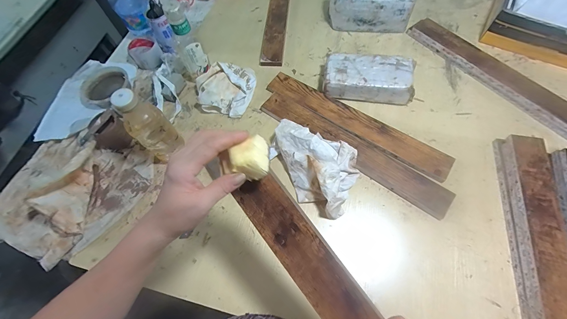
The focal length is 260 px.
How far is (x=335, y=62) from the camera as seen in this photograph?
0.65 metres

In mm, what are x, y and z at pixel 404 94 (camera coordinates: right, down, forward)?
(282, -152, 613)

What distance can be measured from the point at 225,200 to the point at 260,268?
0.522 feet

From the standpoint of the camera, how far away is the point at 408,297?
1.574ft

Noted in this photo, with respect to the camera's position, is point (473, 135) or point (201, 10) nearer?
point (473, 135)

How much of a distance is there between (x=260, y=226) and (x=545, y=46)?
2.754 feet

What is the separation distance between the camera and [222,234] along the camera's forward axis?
0.54 meters

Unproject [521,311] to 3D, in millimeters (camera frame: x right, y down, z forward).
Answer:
(403, 258, 446)

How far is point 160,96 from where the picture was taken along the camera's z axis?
2.212 feet

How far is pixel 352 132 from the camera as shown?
61.2cm

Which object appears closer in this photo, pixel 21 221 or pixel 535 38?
pixel 21 221

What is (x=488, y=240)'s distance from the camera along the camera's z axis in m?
0.50

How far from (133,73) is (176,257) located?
1.758 feet

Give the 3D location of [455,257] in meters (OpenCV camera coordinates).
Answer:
(0.320, 0.183, 0.491)

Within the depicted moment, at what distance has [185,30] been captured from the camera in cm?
58.2

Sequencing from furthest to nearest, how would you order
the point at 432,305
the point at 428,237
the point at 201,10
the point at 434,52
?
the point at 201,10 > the point at 434,52 > the point at 428,237 > the point at 432,305

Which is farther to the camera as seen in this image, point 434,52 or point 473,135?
point 434,52

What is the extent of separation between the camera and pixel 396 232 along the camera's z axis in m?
0.53

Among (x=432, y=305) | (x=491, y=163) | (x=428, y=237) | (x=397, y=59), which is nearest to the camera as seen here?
(x=432, y=305)

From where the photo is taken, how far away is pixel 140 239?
28.8 centimetres

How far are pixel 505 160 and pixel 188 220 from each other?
63.0cm

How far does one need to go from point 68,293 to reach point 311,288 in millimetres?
280

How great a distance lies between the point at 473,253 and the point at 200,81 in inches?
27.38
